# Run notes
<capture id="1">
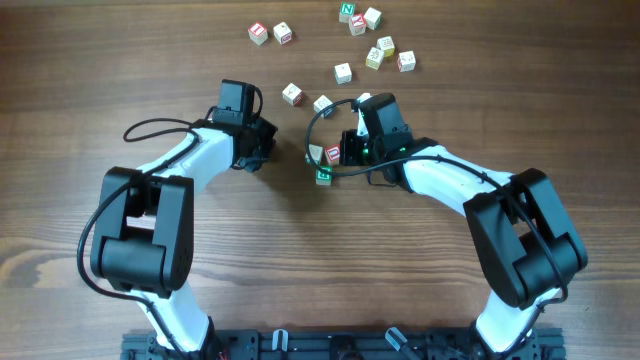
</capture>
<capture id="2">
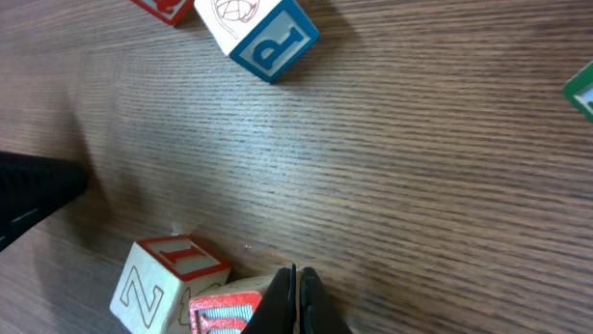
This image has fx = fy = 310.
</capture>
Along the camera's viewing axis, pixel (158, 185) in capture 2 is 6.2 inches out.
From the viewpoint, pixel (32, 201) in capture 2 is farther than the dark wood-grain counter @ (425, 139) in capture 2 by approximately 1.8 inches.
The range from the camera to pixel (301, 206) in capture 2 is 4.8 inches.
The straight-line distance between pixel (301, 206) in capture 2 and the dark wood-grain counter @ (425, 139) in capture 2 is 2.0 inches.
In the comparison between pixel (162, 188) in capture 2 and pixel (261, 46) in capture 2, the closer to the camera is pixel (261, 46) in capture 2.
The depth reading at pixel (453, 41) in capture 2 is 4.1 inches.
